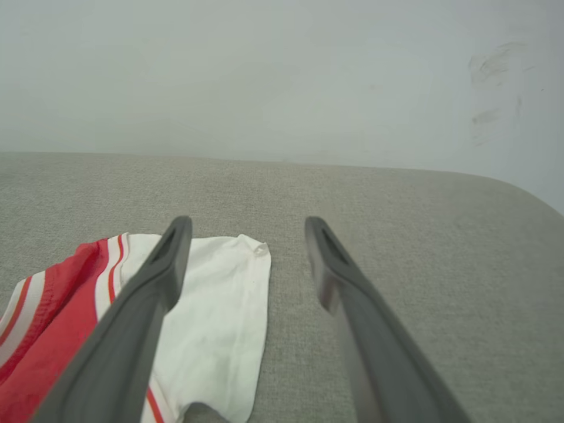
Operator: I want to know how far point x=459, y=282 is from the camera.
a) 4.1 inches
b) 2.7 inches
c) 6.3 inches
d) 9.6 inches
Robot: d) 9.6 inches
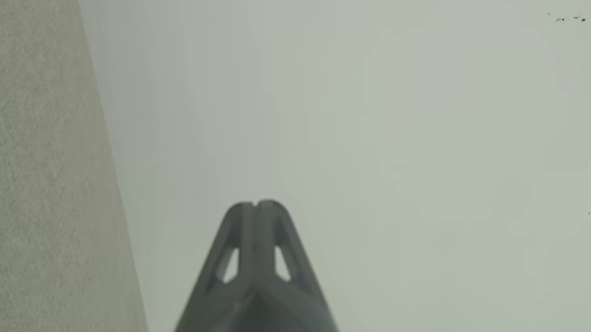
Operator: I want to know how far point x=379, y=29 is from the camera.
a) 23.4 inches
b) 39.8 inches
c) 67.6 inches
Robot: a) 23.4 inches
